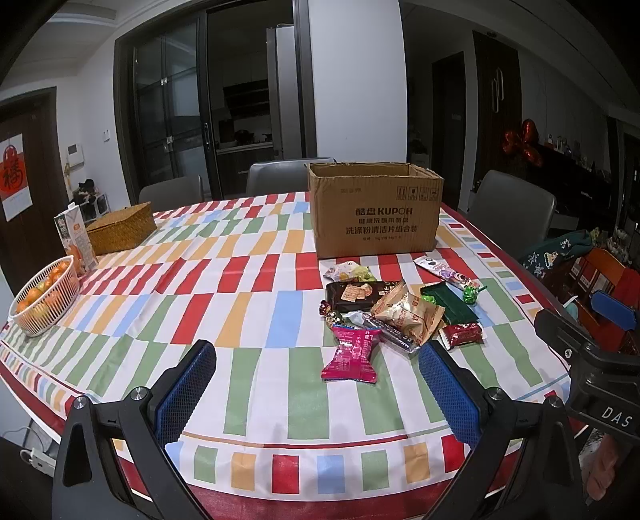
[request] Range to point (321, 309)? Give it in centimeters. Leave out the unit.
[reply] 31.5
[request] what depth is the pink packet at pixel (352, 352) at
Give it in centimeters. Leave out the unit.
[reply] 23.8
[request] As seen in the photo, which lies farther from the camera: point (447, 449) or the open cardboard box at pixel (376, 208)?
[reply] open cardboard box at pixel (376, 208)
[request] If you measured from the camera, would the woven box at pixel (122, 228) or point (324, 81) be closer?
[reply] woven box at pixel (122, 228)
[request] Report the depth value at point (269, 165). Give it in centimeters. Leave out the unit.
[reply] 92.0
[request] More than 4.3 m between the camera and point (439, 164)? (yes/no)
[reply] no
